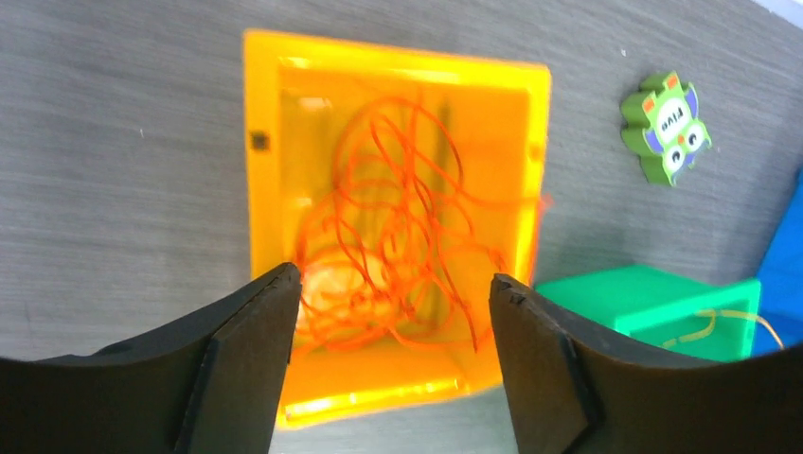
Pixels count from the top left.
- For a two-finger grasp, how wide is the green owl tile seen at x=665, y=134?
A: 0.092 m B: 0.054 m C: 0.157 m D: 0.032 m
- B
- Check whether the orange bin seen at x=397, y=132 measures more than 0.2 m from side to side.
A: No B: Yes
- A
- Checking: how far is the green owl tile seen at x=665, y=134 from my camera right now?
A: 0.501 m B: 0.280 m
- B
